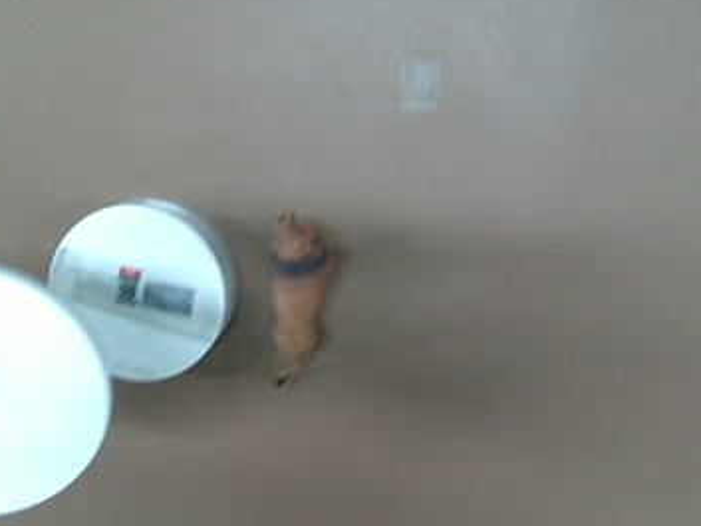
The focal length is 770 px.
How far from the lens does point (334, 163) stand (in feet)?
1.643

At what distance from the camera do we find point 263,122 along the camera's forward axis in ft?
1.635

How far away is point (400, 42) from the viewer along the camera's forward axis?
48.2 cm

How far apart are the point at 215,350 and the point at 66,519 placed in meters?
0.184

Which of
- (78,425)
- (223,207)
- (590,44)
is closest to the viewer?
(78,425)

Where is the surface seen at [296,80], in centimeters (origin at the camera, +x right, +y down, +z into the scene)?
(-3.4, -11.5, 49.2)

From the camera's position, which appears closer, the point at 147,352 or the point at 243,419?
the point at 147,352

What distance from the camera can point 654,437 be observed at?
1.713 ft

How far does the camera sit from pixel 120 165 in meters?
0.511

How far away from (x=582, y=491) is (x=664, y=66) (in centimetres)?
28.6

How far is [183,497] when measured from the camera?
0.558m

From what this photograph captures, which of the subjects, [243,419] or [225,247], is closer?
[225,247]

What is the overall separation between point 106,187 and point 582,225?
1.030ft

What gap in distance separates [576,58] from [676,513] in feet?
1.039

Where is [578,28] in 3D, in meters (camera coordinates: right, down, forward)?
(0.138, -0.141, 0.473)

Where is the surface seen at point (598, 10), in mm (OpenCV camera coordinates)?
(149, -151, 471)

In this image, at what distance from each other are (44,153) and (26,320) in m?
0.239

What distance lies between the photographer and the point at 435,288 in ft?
1.682

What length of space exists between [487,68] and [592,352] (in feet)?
0.649

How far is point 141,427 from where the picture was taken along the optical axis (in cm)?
54.9

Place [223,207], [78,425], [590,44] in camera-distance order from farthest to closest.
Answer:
[223,207], [590,44], [78,425]

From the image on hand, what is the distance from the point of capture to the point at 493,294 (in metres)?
0.511

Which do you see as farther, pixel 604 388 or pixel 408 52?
pixel 604 388
